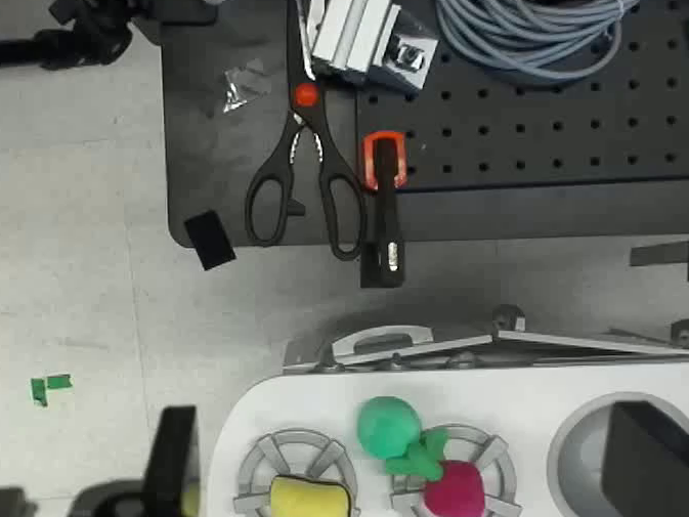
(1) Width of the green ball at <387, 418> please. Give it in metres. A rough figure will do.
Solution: 0.07 m
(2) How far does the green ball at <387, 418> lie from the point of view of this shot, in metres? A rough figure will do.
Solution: 0.80 m
